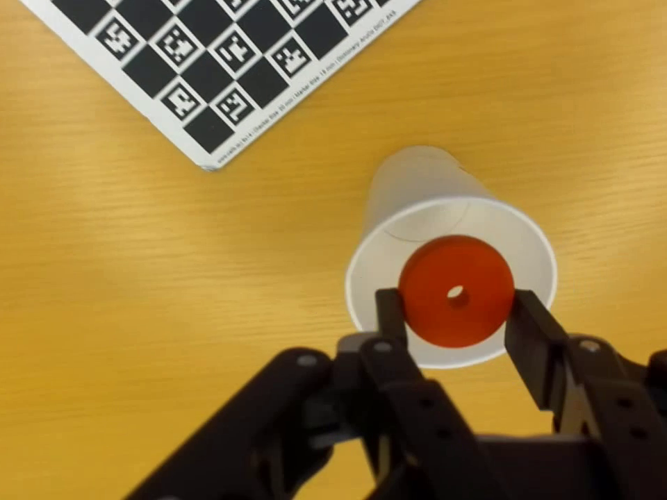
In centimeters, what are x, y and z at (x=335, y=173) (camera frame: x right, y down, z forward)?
(0.1, -4.5, 30.2)

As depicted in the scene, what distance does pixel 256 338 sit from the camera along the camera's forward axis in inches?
14.35

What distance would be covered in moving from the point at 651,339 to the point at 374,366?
0.335 meters

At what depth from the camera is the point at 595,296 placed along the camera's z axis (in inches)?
13.53

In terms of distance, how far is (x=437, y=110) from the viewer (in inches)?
11.13

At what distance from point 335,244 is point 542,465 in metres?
0.245

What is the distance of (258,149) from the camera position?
11.65 inches

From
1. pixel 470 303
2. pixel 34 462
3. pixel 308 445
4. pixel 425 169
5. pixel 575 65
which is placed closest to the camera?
pixel 308 445

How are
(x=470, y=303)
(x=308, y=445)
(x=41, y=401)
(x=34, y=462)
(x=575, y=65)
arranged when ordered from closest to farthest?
(x=308, y=445) → (x=470, y=303) → (x=575, y=65) → (x=41, y=401) → (x=34, y=462)

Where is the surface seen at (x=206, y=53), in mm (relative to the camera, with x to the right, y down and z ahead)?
(-63, -99, 262)

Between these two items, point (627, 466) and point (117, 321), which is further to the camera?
point (117, 321)

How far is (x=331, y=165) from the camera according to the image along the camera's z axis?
0.984 ft

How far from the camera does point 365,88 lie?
0.278 metres

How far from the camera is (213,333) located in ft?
1.189

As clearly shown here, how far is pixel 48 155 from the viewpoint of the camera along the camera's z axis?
0.983 ft

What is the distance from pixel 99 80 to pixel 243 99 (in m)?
0.077

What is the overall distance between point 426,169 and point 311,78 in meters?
0.083

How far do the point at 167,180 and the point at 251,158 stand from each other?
0.052 metres

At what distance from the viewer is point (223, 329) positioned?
1.182 ft

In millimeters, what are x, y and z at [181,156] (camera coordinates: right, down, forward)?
(-87, -54, 299)

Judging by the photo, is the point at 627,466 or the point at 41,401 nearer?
the point at 627,466

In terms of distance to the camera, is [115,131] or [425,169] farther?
[115,131]

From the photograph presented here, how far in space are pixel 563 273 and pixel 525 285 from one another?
0.139 metres
